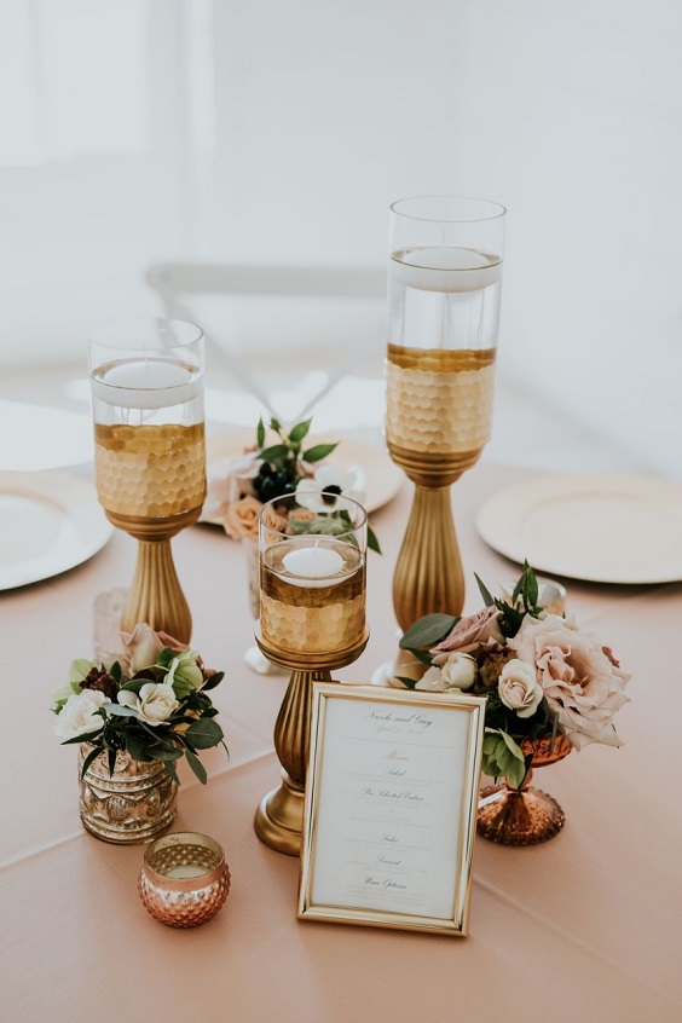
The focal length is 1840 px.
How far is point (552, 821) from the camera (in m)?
1.444
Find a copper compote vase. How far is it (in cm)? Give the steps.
Pixel: (524, 801)
Opposite edges: (501, 842), (560, 735)
Size in pixels = √((560 − 501)² + (842 − 735)²) = 122 px
Physical size ≈ 9.5 cm
Depth = focal length × physical size ÷ size in pixels = 1840 × 9.5 ÷ 122 = 143.3 cm
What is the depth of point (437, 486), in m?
1.635
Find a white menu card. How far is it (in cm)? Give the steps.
Pixel: (391, 807)
Opposite edges: (383, 923), (398, 691)
Size in pixels = √((398 − 383)² + (923 − 691)²) = 232 px
Physical size ≈ 17.0 cm
Depth = focal length × physical size ÷ size in pixels = 1840 × 17.0 ÷ 232 = 134.8 cm
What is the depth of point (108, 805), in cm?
140.9
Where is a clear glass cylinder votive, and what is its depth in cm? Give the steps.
Pixel: (312, 572)
Opposite edges: (311, 652), (313, 493)
Size in pixels = √((313 − 311)² + (652 − 493)²) = 159 px
Physical size ≈ 11.8 cm
Depth = focal length × physical size ÷ size in pixels = 1840 × 11.8 ÷ 159 = 136.6 cm
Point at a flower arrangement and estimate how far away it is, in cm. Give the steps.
Pixel: (522, 676)
Opposite edges: (416, 623), (619, 741)
Size in pixels = √((619 − 416)² + (741 − 623)²) = 235 px
Physical size ≈ 17.6 cm
Depth = focal length × physical size ÷ size in pixels = 1840 × 17.6 ÷ 235 = 137.8 cm
